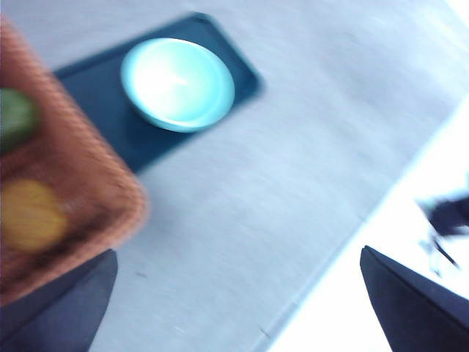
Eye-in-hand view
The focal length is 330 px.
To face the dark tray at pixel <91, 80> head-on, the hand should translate 190 mm to the left and 37 mm up.
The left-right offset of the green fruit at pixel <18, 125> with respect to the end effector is 219 mm to the left.
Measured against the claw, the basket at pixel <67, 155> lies left.
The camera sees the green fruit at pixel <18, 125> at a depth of 329 mm.
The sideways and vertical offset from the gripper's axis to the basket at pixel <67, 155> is 185 mm to the left and 34 mm down.
